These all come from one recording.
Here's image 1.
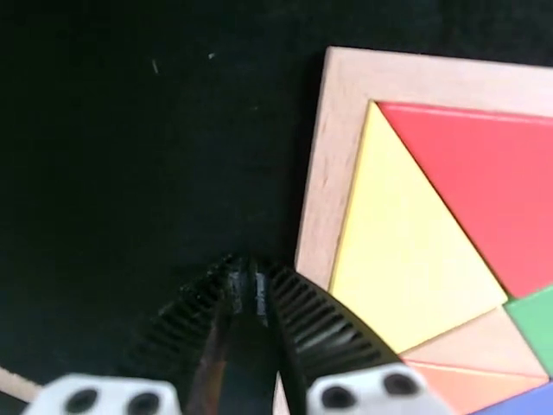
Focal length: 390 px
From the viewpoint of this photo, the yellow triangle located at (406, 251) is 12 cm away.
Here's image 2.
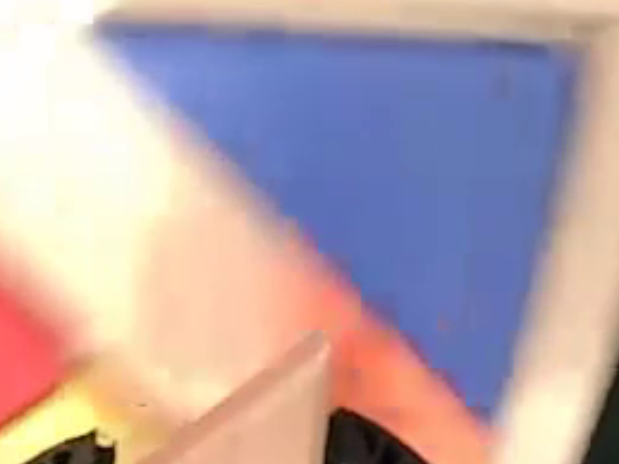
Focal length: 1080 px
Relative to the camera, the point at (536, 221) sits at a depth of 12 cm.
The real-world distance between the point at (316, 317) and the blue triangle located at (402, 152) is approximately 2 cm.
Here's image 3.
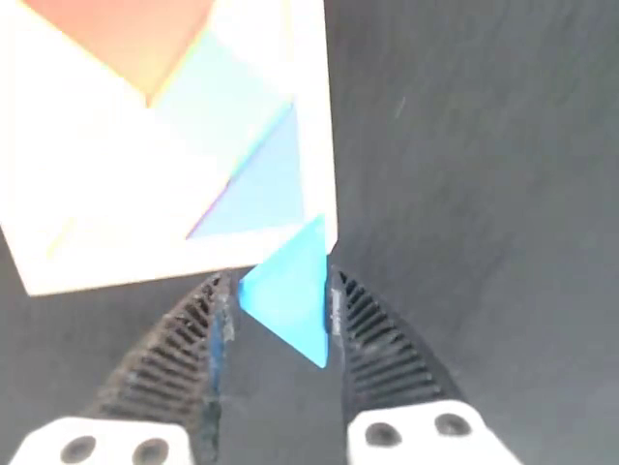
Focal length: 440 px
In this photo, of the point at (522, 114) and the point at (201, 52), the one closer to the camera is the point at (201, 52).
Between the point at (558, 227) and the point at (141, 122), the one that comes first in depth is the point at (141, 122).
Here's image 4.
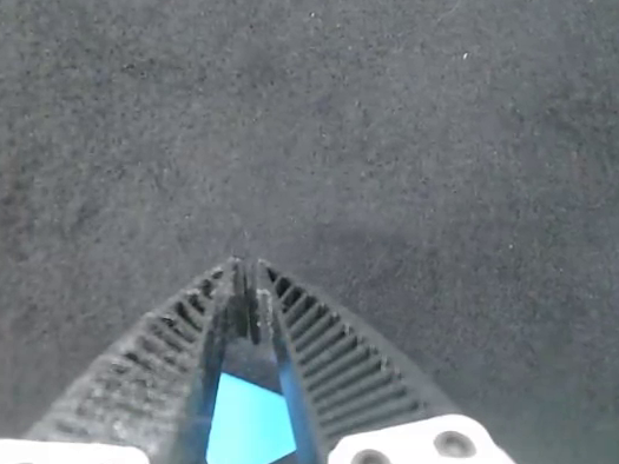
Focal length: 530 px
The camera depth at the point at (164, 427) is 8 cm.
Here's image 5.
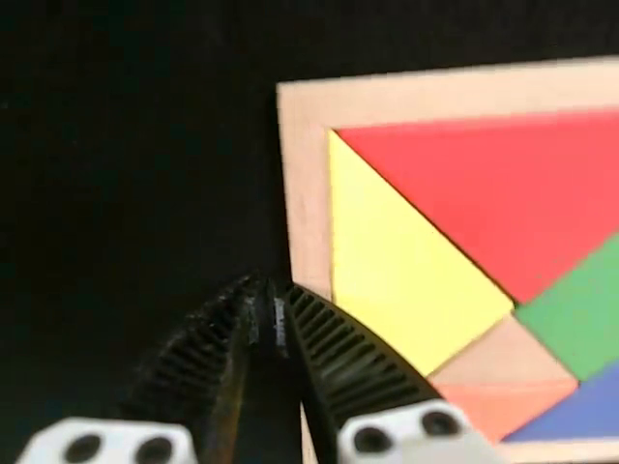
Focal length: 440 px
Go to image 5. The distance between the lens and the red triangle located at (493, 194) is 12 cm.
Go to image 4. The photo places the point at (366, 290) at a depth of 15 cm.
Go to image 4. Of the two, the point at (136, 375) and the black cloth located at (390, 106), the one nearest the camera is the point at (136, 375).
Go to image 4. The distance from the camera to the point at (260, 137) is 15 cm.
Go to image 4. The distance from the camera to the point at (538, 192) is 15 cm.
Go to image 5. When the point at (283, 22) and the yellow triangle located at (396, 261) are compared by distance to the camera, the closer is the point at (283, 22).
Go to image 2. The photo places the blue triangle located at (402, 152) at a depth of 12 cm.
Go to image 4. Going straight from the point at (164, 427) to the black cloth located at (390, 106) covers 11 cm.
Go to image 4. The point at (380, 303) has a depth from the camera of 15 cm.
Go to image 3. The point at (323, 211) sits 18 cm from the camera.
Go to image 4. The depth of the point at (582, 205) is 15 cm.
